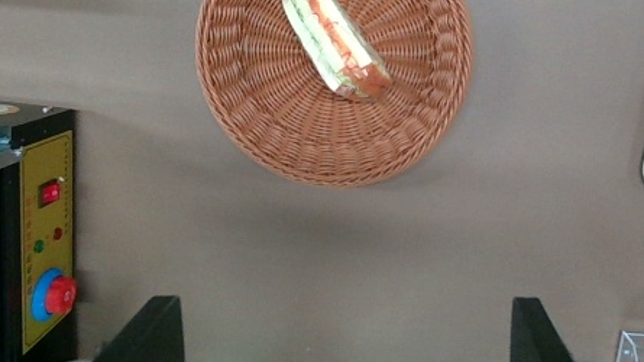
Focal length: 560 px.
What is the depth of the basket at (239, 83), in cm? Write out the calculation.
Physical span ≈ 29.1 cm
Edge pixels: (196, 47), (472, 47)
Apparent span = 472 − 196 = 276 px
Depth = focal length × physical span ÷ apparent span = 560 × 29.1 ÷ 276 = 59.0 cm
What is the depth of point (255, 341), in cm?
71.7
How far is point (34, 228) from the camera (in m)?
0.590
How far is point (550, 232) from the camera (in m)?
0.692
